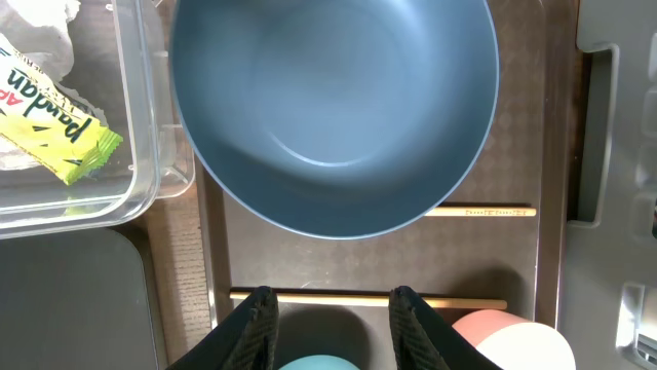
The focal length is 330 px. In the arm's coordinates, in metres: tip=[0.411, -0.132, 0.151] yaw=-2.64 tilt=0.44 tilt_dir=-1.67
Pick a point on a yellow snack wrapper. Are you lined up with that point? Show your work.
Yellow snack wrapper: at (48, 124)
Spot straight below the gripper: (283, 225)
Offset right in the image ~ -0.124 m
Offset up in the image ~ 0.058 m
Image right, in the arm's axes = (cos(yaw), sin(yaw)) = (cos(-2.64), sin(-2.64)) = (-0.877, -0.481)
Image up, in the arm's axes = (-sin(yaw), cos(yaw)) = (0.481, -0.877)
Move = offset right * image right + offset up * image up = -0.124 * (-0.877, -0.481) + 0.058 * (0.481, -0.877) = (0.137, 0.009) m
New position = tip + move = (0.411, -0.132) + (0.137, 0.009) = (0.548, -0.123) m
Distance to move = sqrt(0.137**2 + 0.009**2) = 0.137 m
Lined up (within 0.02 m)? 0.137 >= 0.02, so no
